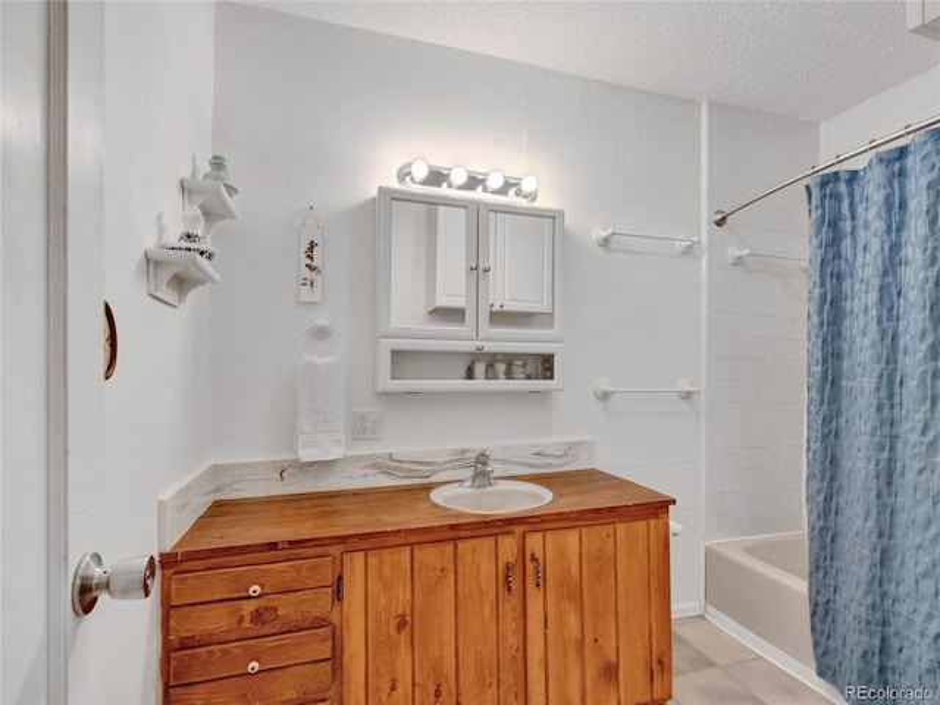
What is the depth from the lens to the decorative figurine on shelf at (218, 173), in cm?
150.9
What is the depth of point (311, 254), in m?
1.90
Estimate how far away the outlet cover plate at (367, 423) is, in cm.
196.9
